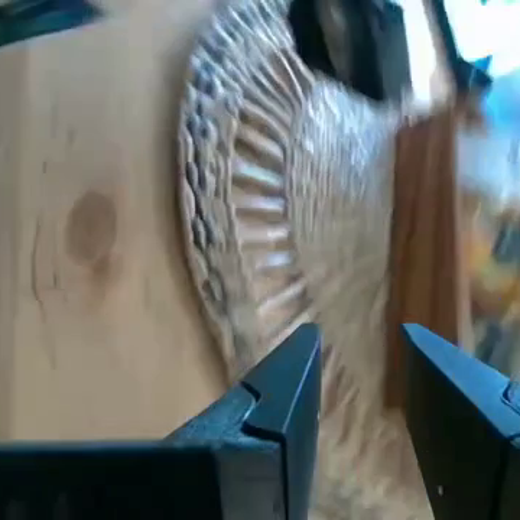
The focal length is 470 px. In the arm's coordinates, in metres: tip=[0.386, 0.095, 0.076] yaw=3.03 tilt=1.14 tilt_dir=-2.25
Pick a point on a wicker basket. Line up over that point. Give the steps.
Wicker basket: at (263, 217)
Spot straight below the gripper: (158, 397)
Gap right in the picture ≈ 0.040 m
Gap up in the picture ≈ 0.095 m
Picture right, in the arm's axes = (cos(yaw), sin(yaw)) = (cos(3.03), sin(3.03)) = (-0.994, 0.111)
Picture up, in the arm's axes = (-sin(yaw), cos(yaw)) = (-0.111, -0.994)
Move = gap right · picture right + gap up · picture up = 0.040 · (-0.994, 0.111) + 0.095 · (-0.111, -0.994) = (-0.050, -0.090) m
Goal = tip + move = (0.386, 0.095) + (-0.050, -0.090) = (0.336, 0.005) m
Distance to move = √((-0.050)² + (-0.090)²) = 0.103 m
Lined up before moving (within 0.02 m)? 0.103 ≥ 0.02, so no
